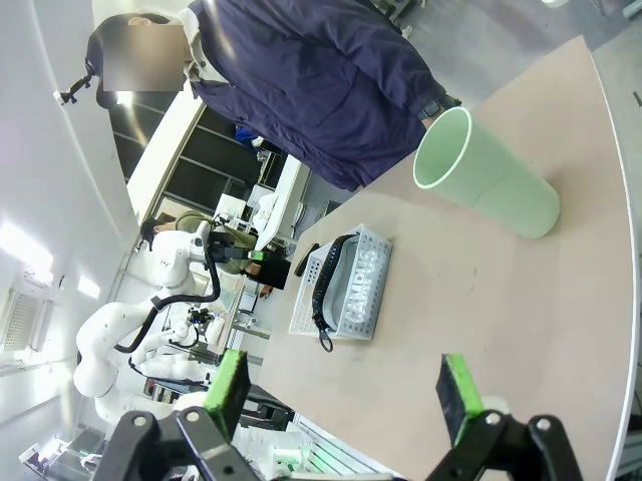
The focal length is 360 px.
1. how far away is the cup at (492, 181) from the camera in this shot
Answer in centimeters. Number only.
30.5
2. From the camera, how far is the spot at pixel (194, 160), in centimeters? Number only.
591.4
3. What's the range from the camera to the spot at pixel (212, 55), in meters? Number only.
0.730
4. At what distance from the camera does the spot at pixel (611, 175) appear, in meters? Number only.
0.283
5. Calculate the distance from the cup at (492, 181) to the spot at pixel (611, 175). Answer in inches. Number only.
5.6
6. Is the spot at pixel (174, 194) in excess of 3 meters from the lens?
Yes
